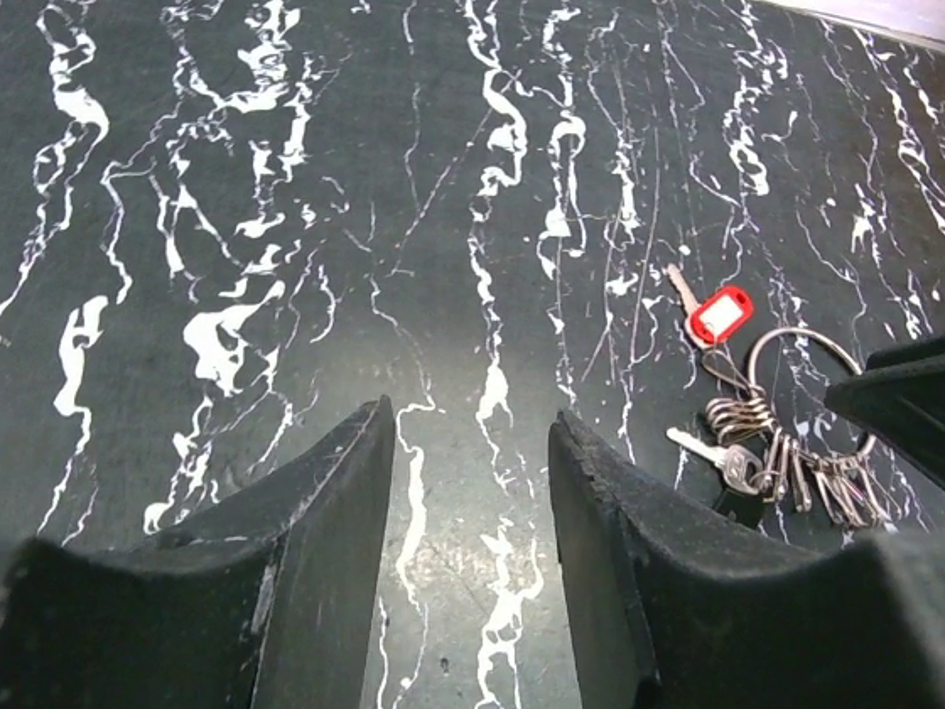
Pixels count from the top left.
What gripper opening do I need for the red tag seen at (729,309)? Answer in centimeters.
Answer: 2
